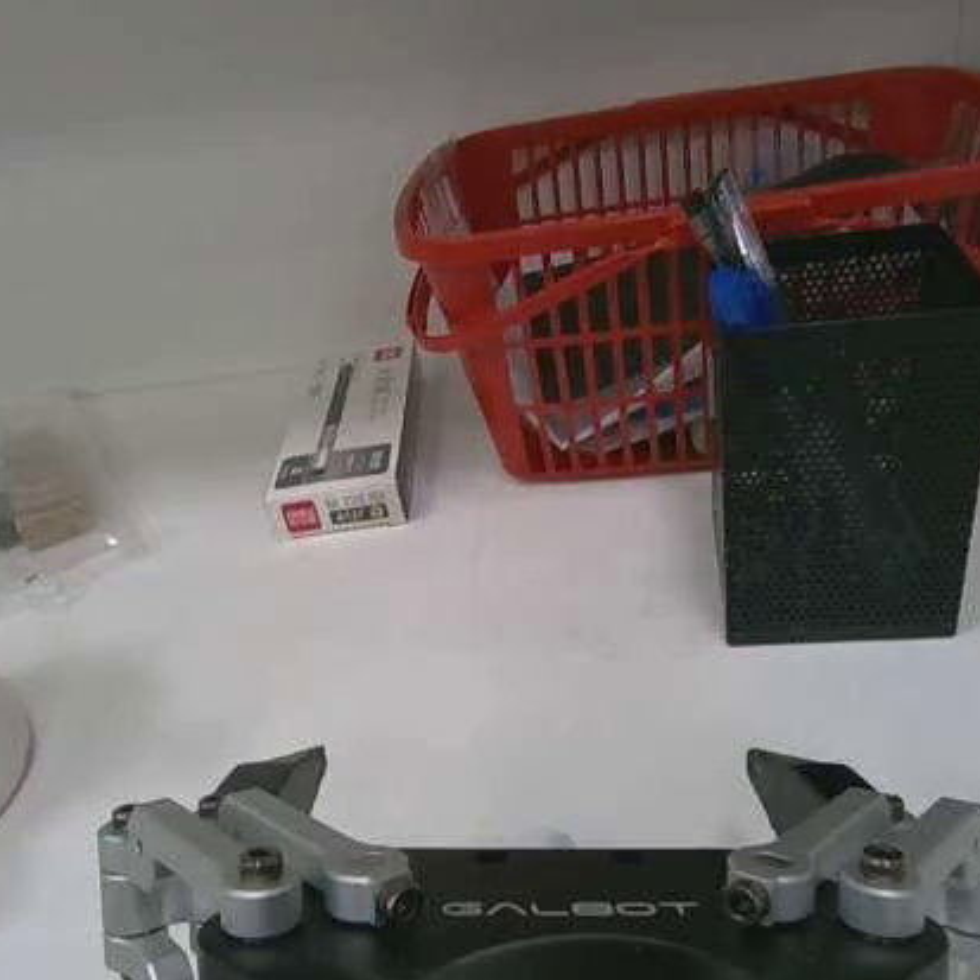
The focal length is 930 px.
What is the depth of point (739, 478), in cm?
26.6
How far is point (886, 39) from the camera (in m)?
0.432
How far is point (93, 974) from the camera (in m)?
0.241
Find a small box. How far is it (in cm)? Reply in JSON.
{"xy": [342, 475], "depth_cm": 39.0}
